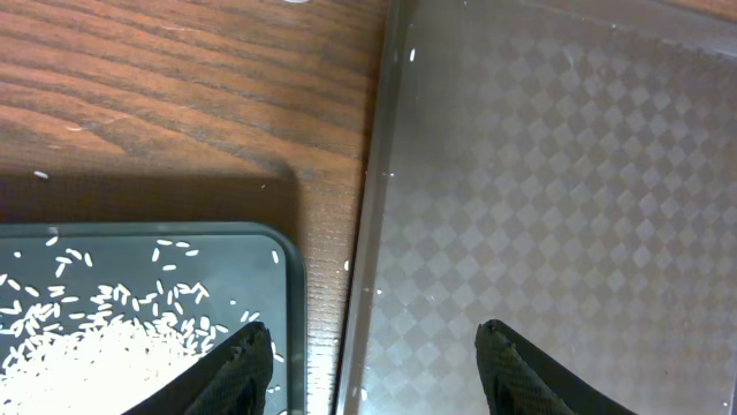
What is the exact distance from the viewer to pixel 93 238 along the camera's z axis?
18.4 centimetres

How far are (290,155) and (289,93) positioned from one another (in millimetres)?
33

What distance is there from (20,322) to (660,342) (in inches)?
14.84

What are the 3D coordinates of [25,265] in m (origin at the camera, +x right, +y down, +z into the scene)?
(-0.167, 0.028, 0.179)

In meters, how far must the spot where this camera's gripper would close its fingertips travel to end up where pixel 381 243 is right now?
0.120

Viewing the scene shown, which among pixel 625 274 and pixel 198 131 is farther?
pixel 625 274

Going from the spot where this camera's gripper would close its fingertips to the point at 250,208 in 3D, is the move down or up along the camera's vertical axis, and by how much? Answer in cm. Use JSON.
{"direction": "up", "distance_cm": 3.4}

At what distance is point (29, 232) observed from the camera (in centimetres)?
17.9

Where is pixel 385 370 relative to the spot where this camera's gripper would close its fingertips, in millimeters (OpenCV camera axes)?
(8, 60, 121)

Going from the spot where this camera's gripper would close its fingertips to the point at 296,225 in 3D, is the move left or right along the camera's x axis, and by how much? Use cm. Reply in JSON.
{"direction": "left", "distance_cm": 4.1}

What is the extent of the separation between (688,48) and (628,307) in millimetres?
181

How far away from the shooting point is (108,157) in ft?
0.617

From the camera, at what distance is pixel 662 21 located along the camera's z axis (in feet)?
0.818

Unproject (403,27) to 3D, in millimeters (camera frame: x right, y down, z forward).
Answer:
(18, -104, 215)

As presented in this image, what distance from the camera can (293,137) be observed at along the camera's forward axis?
0.206 meters

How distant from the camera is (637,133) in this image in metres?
0.247

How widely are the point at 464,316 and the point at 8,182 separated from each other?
0.816 feet

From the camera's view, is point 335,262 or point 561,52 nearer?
point 335,262

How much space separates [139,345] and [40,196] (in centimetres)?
8.8

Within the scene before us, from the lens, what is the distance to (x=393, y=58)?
0.214 metres

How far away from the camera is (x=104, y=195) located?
7.40 inches

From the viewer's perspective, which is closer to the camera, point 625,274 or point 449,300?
point 449,300

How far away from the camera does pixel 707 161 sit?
0.848 ft

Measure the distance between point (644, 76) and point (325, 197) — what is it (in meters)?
0.227

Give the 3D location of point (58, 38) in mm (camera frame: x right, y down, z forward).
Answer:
(-155, -84, 182)
